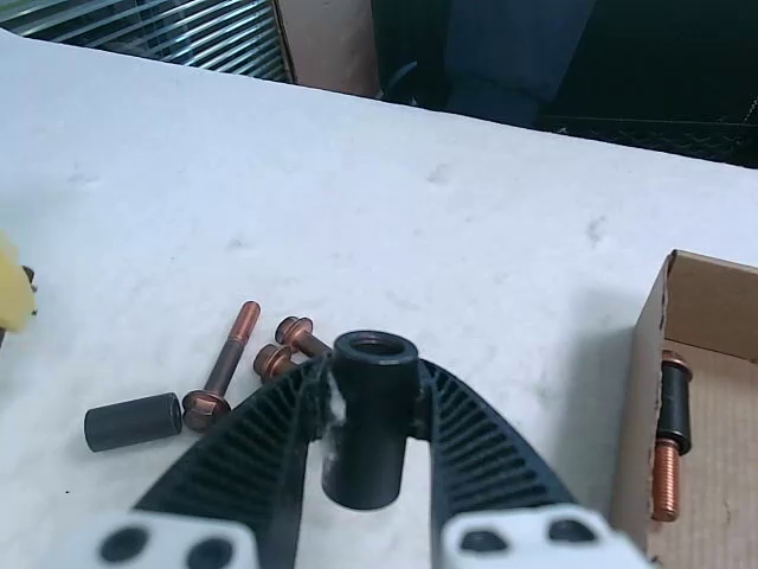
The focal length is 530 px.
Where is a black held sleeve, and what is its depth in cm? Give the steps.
Position in the image: (370, 409)
Opposite edges: (368, 509), (381, 332)
Apparent size = √((381 - 368)² + (509 - 332)²) = 177 px
True size ≈ 4.3 cm
Distance = focal length × true size / apparent size = 530 × 4.3 / 177 = 12.9 cm
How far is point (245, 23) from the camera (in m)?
1.24
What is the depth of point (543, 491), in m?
0.09
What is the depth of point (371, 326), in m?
0.27
